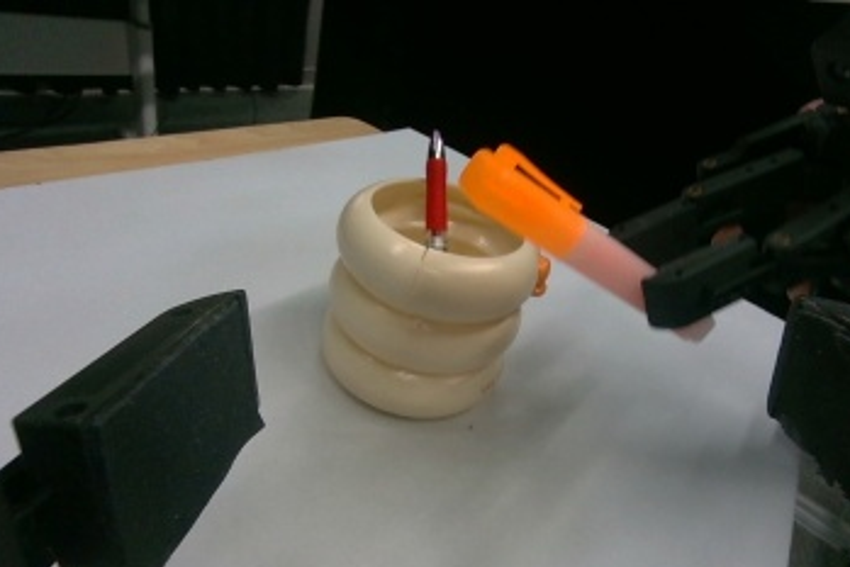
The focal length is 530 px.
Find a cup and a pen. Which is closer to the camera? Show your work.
Cup: pixel (427, 317), depth ~ 23.8 cm
Pen: pixel (434, 193), depth ~ 28.2 cm
Depths: 23.8 < 28.2
Closer to the camera: cup
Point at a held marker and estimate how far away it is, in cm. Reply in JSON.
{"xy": [532, 203], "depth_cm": 16.0}
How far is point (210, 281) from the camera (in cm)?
32.8
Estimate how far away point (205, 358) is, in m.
0.07
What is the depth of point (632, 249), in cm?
21.0
